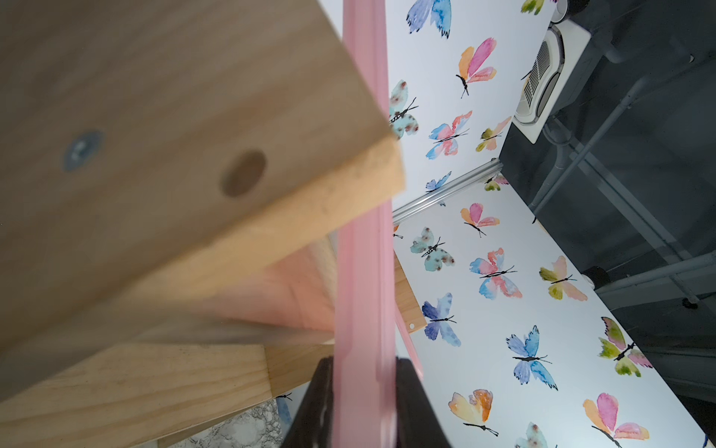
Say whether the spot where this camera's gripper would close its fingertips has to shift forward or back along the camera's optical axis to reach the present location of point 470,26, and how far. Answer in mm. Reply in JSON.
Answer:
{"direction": "forward", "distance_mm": 392}

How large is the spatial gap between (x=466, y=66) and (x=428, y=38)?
130mm

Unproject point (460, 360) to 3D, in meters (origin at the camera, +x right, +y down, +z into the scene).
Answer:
(0.279, 0.349, 0.708)

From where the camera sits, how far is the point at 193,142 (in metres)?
0.048

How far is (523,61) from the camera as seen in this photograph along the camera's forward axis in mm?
597

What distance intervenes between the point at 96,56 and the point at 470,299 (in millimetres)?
832

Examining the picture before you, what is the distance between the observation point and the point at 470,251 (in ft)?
2.639

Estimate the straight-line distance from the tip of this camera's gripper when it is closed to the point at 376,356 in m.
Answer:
0.026

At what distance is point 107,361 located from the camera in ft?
0.714

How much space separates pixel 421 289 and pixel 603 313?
0.465 meters

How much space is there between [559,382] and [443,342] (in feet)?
0.933

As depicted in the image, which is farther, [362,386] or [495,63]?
[495,63]

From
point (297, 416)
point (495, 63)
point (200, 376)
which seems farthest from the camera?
point (495, 63)

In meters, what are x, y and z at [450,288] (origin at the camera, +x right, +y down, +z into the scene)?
(0.277, 0.175, 0.782)

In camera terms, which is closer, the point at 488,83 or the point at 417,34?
the point at 417,34

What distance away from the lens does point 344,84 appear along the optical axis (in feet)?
0.145

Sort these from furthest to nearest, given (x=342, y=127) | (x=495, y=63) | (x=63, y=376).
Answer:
(x=495, y=63)
(x=63, y=376)
(x=342, y=127)

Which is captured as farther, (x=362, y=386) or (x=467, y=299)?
(x=467, y=299)

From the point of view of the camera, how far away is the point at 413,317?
389 millimetres

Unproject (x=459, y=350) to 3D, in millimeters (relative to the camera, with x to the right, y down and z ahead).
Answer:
(281, 326, 716)

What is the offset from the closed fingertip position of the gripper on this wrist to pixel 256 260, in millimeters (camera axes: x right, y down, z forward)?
(-20, -45, -47)

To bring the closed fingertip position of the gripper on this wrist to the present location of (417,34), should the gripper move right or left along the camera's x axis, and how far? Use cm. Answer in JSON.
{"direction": "right", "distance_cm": 10.5}

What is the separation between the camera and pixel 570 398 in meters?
0.612

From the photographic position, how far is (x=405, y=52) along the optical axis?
485 millimetres

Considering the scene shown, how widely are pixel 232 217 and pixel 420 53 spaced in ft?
1.886

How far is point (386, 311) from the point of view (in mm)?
78

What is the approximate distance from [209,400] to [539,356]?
29.67 inches
